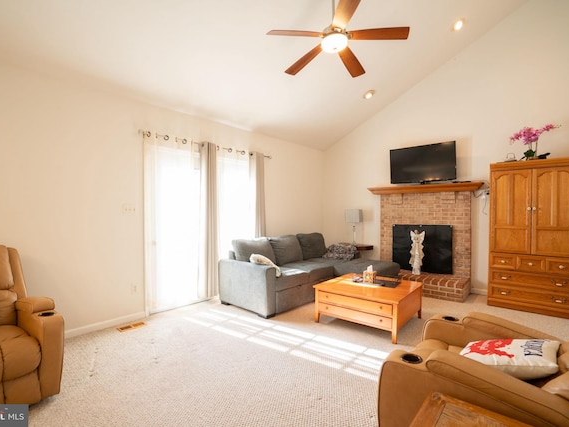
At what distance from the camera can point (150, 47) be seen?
122 inches

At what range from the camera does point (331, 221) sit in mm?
6704

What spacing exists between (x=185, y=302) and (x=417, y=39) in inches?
193

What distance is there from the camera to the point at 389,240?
5.77 m

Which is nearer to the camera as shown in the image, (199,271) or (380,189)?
(199,271)

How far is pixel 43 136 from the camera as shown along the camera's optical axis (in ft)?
9.88

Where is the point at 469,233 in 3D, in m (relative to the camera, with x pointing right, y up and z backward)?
(2.99, -0.32, -4.99)

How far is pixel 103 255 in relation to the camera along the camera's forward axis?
11.3ft

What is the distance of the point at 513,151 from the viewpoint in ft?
15.2

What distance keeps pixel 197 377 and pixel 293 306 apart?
1.89m

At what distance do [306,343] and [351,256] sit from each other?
2640mm

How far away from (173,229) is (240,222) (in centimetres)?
121

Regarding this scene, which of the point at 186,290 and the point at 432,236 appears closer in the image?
the point at 186,290

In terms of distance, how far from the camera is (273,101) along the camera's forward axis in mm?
4591

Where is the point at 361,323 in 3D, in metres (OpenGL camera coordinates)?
(0.82, -1.18, -3.29)

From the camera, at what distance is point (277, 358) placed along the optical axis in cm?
277

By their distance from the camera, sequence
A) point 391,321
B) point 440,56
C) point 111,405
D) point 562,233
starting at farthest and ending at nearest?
point 440,56 → point 562,233 → point 391,321 → point 111,405

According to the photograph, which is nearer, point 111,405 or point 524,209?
point 111,405

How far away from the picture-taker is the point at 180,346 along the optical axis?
9.86 feet

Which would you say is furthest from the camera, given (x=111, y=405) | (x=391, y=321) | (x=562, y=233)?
(x=562, y=233)

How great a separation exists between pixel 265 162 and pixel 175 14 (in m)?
2.91

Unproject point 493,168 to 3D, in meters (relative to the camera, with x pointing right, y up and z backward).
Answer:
(2.87, 0.62, -4.25)

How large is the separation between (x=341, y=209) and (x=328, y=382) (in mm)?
4462
